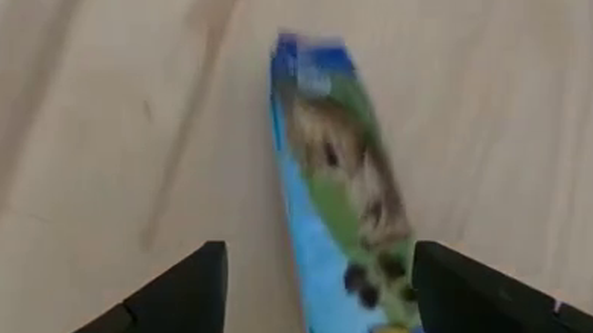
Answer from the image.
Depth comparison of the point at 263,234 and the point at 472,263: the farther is the point at 263,234.
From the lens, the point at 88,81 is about 15.4 cm away.
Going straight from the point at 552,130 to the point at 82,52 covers 15.7 cm.
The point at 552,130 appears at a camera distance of 16.7 cm.
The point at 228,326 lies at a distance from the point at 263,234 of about 3.0 cm.
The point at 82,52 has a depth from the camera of 15.5 cm.
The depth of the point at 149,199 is 15.2 cm.
